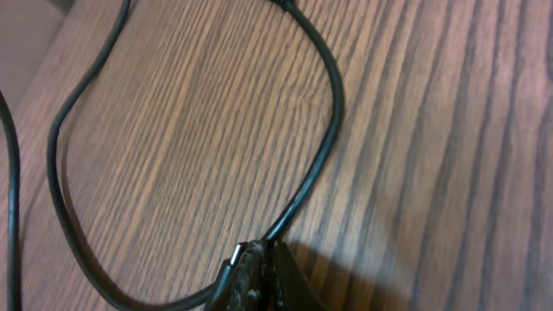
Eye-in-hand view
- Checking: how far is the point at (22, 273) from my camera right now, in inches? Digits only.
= 6
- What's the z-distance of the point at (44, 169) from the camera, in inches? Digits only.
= 7
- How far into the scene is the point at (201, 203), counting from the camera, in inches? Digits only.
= 5
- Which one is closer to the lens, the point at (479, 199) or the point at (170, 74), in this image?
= point at (479, 199)
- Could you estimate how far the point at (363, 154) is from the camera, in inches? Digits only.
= 4
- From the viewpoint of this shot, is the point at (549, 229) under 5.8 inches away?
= yes
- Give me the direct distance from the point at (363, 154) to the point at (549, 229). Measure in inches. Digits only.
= 2
